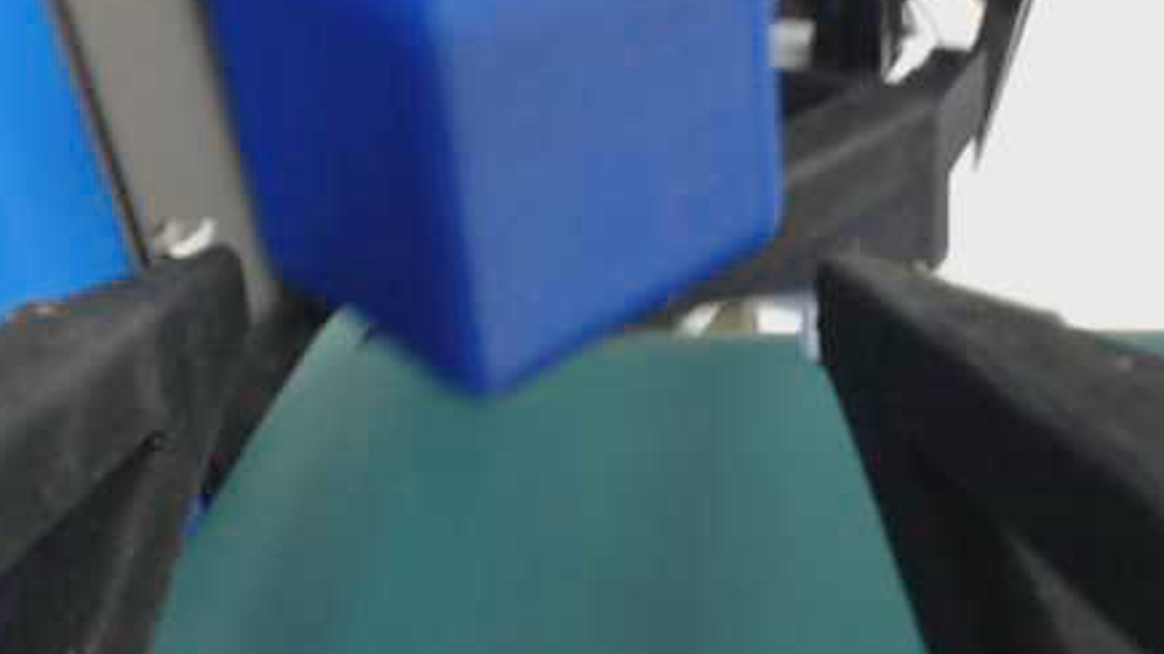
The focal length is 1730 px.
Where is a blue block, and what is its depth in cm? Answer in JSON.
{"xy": [508, 100], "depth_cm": 12.6}
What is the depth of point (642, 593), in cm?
66.1
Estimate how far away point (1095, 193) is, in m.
2.58
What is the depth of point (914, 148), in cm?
18.5
